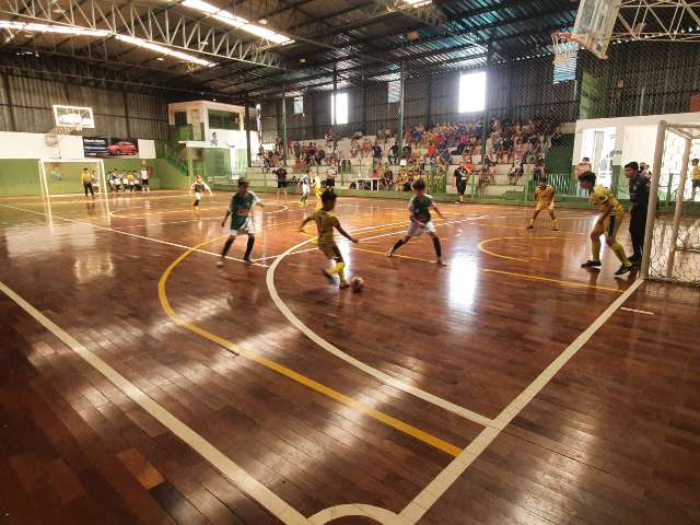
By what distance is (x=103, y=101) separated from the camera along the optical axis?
110 feet

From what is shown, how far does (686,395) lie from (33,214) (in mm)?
21396

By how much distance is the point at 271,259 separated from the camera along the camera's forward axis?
922 centimetres

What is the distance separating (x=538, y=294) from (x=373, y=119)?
98.5 feet

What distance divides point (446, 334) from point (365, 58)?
84.7 ft

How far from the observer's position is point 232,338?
507 centimetres

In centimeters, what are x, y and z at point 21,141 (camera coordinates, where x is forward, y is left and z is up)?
(2953, 2226, 819)

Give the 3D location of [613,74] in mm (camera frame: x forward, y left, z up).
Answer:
(23391, -14113, 10064)

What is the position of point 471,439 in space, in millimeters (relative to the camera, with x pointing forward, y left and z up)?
(3199, -895, -1296)

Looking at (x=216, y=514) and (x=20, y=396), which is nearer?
(x=216, y=514)

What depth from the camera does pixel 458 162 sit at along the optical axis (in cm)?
2603

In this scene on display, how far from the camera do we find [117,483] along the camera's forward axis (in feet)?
9.08

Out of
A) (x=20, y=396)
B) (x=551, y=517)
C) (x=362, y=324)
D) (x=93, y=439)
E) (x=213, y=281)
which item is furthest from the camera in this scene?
(x=213, y=281)

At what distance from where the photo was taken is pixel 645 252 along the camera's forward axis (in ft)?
24.4

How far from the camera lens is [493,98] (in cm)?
2833

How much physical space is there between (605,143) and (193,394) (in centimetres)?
2465

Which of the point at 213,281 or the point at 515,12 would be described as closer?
the point at 213,281

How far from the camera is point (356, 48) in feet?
86.7

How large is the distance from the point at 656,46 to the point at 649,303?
22.4 m

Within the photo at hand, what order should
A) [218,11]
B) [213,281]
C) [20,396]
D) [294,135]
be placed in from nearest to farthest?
1. [20,396]
2. [213,281]
3. [218,11]
4. [294,135]

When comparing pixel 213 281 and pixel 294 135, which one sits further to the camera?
pixel 294 135

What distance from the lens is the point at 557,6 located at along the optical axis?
19.1 m

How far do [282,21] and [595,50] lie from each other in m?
16.0
